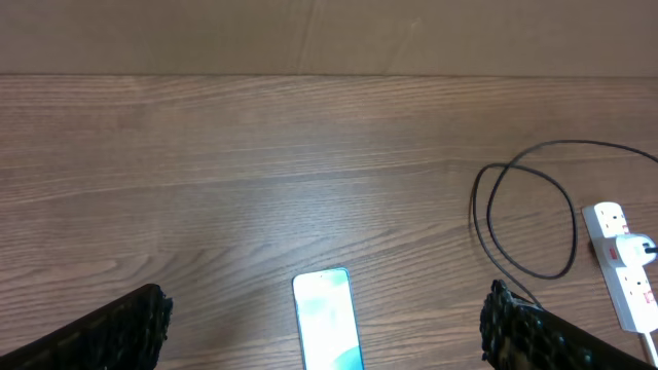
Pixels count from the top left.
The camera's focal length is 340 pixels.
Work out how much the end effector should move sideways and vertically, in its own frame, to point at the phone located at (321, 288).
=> Move 0.5 inches left and 9.6 inches down.
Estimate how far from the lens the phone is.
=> It's roughly 17.4 inches from the lens.
